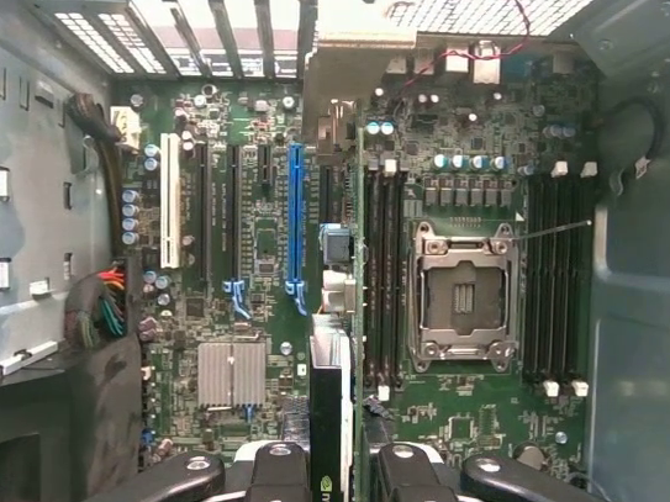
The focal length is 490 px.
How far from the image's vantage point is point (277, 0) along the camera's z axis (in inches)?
8.66

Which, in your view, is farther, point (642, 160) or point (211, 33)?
point (642, 160)

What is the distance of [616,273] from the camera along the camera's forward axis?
32.6 cm

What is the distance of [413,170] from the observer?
33.3 cm

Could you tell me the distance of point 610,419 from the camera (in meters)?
0.326

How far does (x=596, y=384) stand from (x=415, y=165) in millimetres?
196

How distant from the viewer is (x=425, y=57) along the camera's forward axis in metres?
0.317

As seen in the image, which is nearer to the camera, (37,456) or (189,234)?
(37,456)

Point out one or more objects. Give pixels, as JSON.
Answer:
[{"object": "gpu", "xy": [331, 379]}]

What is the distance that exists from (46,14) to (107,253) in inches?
5.68

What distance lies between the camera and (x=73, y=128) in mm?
263

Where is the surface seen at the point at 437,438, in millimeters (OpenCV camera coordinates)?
(72, 132, 340)

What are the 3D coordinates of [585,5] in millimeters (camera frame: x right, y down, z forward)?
(132, -129, 263)

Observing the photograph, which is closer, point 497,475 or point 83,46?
point 497,475

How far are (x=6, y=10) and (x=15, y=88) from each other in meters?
0.031

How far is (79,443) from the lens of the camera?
0.215 meters

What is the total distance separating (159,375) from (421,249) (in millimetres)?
197

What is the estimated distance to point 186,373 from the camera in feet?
1.056
